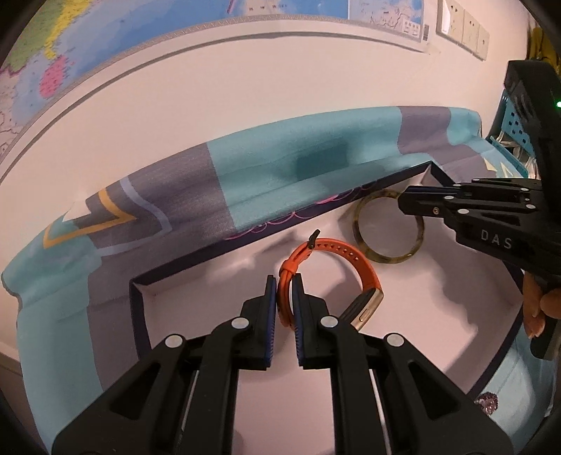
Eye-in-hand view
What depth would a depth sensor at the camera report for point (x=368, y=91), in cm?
21.3 centimetres
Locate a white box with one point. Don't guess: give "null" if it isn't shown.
(x=210, y=301)
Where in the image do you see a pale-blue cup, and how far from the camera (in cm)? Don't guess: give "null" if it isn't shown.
null
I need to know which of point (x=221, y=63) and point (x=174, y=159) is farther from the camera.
point (x=174, y=159)
